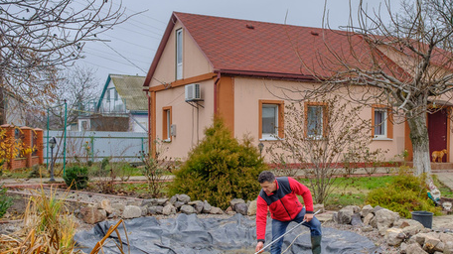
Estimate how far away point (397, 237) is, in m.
7.117
